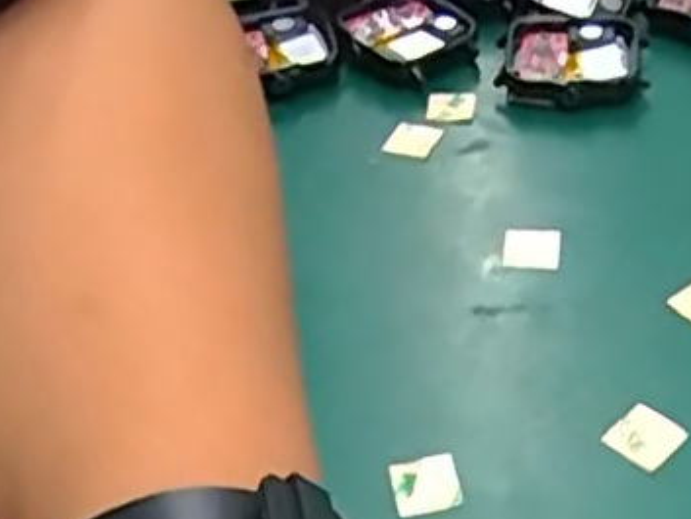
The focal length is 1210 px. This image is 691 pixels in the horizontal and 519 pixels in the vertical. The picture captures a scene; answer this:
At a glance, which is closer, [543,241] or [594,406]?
[594,406]

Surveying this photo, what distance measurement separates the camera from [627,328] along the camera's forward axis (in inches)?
12.43

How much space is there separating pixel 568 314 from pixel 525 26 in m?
0.125

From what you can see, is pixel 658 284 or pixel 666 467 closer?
pixel 666 467

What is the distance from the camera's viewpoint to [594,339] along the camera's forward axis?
0.314 metres

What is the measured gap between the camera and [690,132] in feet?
1.240

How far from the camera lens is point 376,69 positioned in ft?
1.332

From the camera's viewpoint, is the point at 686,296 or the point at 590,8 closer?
the point at 686,296

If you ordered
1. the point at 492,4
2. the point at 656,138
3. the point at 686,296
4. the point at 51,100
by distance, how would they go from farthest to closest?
1. the point at 492,4
2. the point at 656,138
3. the point at 686,296
4. the point at 51,100

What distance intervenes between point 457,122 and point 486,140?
0.041 ft

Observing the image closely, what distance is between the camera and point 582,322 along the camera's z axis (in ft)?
1.049

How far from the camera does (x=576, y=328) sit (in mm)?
319

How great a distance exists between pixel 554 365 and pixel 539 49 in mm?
130

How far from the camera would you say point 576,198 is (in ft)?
1.181

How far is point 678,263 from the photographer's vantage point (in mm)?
331

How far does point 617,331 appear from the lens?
1.033 feet

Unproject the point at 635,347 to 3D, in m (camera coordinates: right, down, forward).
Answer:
(0.075, 0.023, 0.310)

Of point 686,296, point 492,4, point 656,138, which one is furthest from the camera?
point 492,4

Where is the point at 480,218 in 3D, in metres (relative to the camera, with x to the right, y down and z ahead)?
(0.040, -0.012, 0.355)

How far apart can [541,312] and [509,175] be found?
0.196 ft

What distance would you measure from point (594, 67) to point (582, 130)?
22mm

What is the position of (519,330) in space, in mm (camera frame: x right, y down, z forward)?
(47, 19, 322)

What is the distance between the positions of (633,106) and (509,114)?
4.0cm
